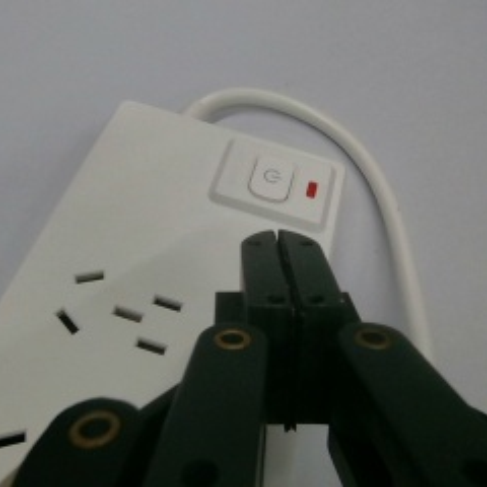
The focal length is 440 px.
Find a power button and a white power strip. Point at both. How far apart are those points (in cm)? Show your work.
Power button: pixel (270, 179), depth: about 14.6 cm
White power strip: pixel (185, 185), depth: about 14.3 cm
Offset in the image plane: about 2.8 cm
Depth offset = 14.6 - 14.3 = 0.3 cm
Distance = sqrt(offset in the image plane^2 + depth offset^2) = sqrt(2.8^2 + 0.3^2) = 2.8 cm
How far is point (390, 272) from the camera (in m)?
0.165
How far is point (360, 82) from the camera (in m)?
0.216
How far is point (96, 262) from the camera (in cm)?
12.6
